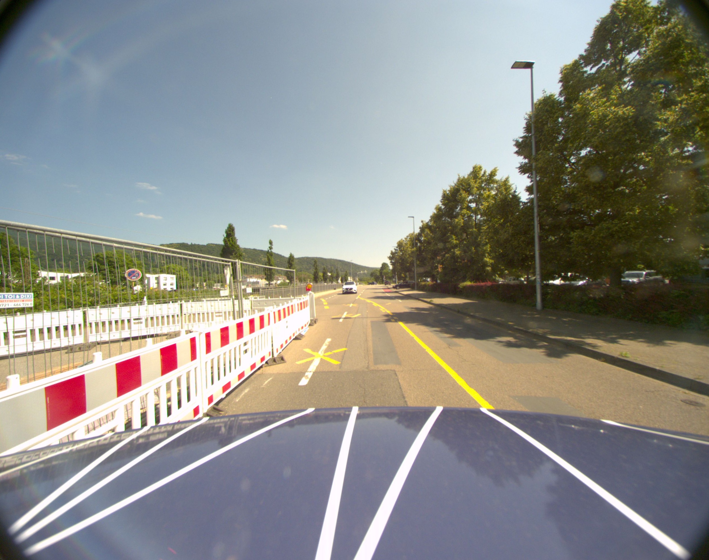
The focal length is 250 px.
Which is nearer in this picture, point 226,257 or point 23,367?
point 23,367

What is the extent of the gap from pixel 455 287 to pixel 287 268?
20700 millimetres

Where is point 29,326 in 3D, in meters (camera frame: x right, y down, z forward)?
(-8.18, 1.10, 6.24)

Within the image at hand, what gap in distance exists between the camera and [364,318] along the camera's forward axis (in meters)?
11.2

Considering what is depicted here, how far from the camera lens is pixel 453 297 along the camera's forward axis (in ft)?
63.2

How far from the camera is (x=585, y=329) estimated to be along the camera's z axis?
7.15 meters

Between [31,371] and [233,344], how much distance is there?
19.4 ft

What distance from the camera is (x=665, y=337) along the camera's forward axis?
5932 mm

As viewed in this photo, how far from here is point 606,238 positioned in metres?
7.38

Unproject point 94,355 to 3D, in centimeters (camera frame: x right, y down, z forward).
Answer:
(-691, 191, 659)

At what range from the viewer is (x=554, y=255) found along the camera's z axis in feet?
33.0

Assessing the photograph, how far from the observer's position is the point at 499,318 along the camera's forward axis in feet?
32.1

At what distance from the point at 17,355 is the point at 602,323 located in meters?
16.1

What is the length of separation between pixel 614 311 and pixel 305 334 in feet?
31.3

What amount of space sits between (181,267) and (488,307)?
12985 millimetres

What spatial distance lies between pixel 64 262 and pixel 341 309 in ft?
43.0

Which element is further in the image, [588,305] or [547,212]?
[547,212]

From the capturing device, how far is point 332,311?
558 inches

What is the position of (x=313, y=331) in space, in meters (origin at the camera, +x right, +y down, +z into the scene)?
(-1.46, 1.70, 8.62)

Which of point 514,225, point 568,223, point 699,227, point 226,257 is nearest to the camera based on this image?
point 699,227

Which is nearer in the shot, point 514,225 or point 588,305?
point 588,305

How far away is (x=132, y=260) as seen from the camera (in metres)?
2.51

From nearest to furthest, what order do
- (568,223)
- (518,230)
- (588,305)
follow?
(588,305), (568,223), (518,230)
